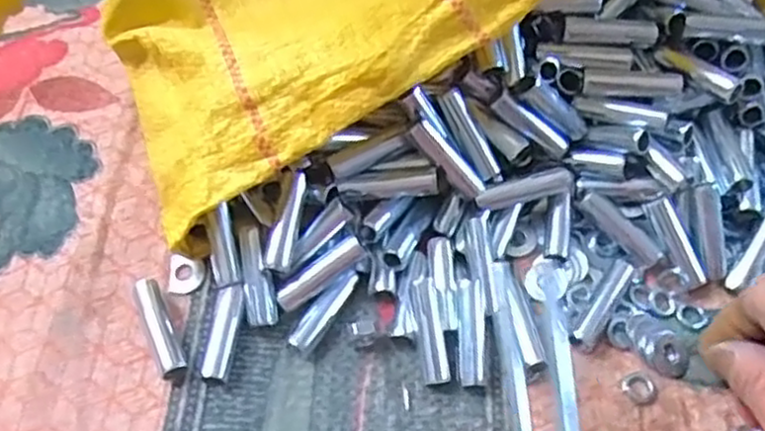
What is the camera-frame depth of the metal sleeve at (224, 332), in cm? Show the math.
Edges: (234, 284), (213, 379)
Physical span across the line of sight ≈ 4.0 cm
Span in the image = √((234 - 213)² + (379 - 284)²) = 97 px
Focal length ≈ 720 px
Distance = focal length · physical span / span in the image = 720 · 4.0 / 97 = 29.7 cm
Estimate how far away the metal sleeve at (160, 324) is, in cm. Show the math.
Edges: (139, 279), (178, 381)
Physical span across the line of sight ≈ 4.4 cm
Span in the image = √((178 - 139)² + (381 - 279)²) = 109 px
Distance = focal length · physical span / span in the image = 720 · 4.4 / 109 = 29.1 cm
